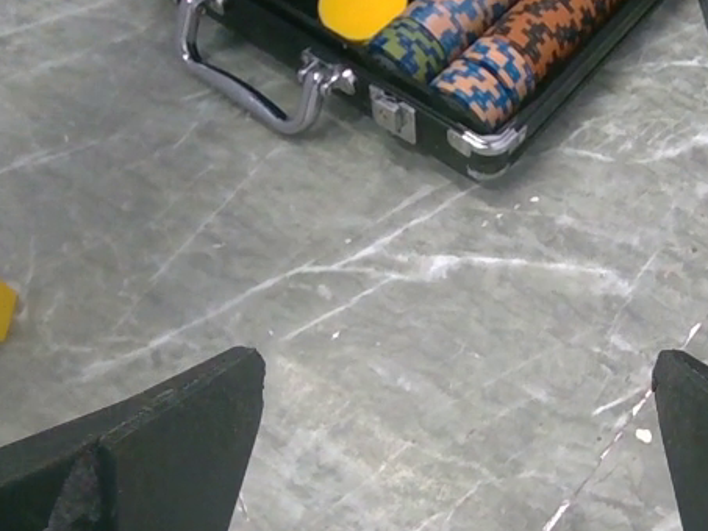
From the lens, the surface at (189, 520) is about 12.0cm away.
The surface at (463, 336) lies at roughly 30.5cm from the camera.
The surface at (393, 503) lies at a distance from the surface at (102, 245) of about 19.2cm.
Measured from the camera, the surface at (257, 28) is 39.0cm away.
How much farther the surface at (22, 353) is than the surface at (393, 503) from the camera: 6.1cm.
